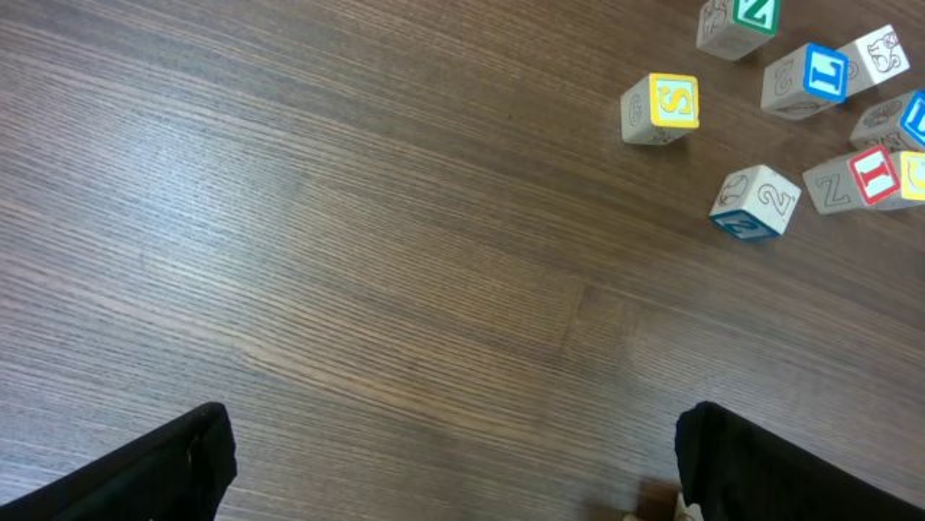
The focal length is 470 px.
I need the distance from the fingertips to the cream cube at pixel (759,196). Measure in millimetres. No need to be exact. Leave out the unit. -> 244
